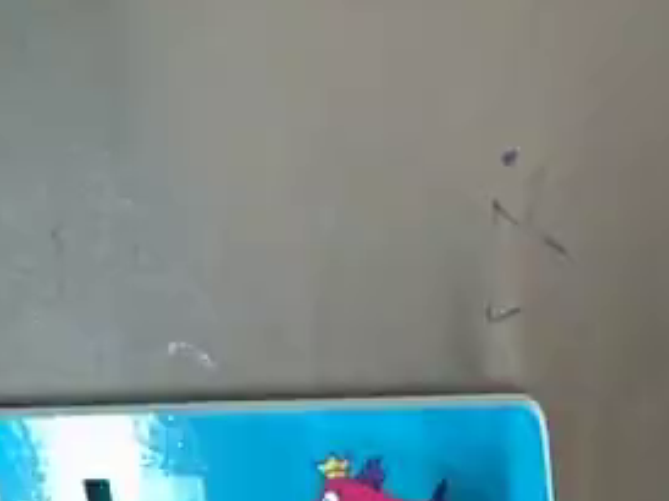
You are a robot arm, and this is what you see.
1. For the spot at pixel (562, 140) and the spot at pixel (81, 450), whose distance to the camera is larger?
the spot at pixel (81, 450)
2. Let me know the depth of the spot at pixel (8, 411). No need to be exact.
8 inches
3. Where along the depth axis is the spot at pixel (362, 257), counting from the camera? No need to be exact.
7 inches
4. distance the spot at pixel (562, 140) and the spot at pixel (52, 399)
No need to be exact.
5 inches
